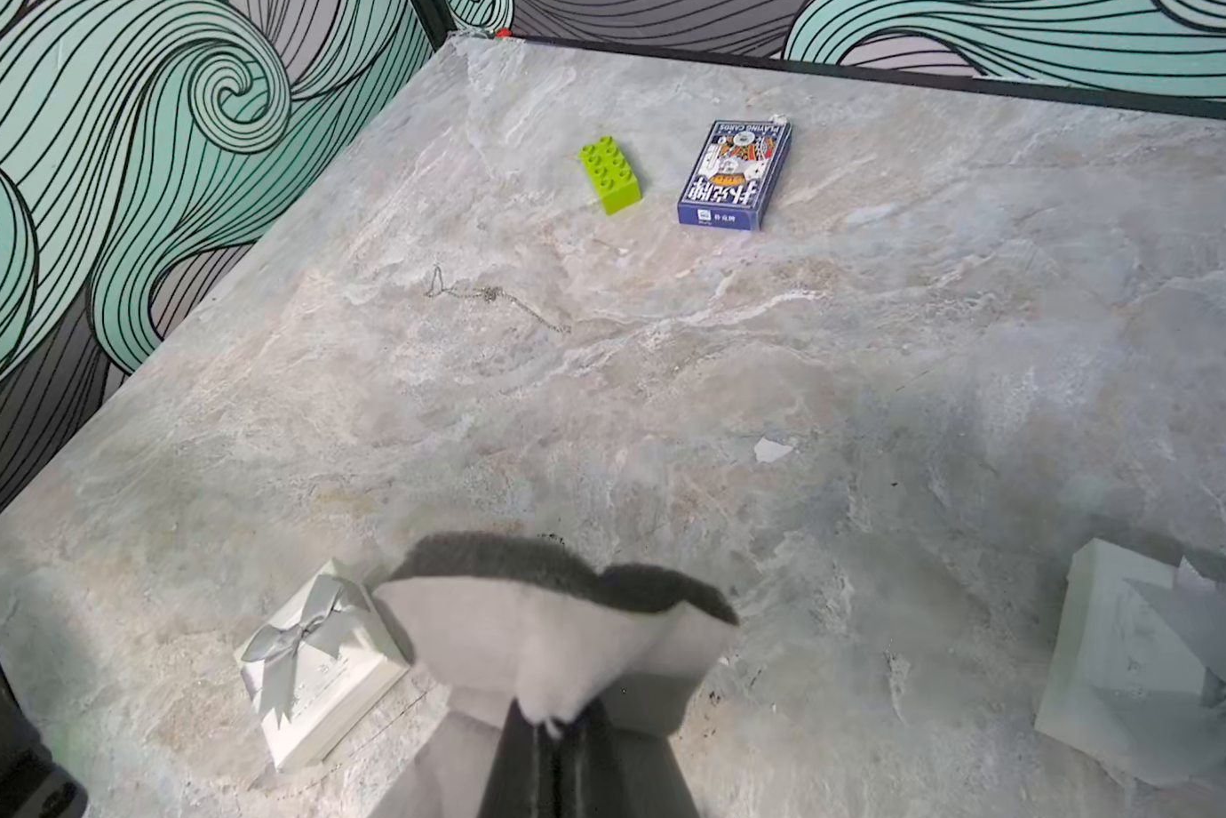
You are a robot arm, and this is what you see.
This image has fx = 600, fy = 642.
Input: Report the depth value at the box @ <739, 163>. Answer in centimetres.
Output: 44.8
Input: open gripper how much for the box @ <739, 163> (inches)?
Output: 2.4
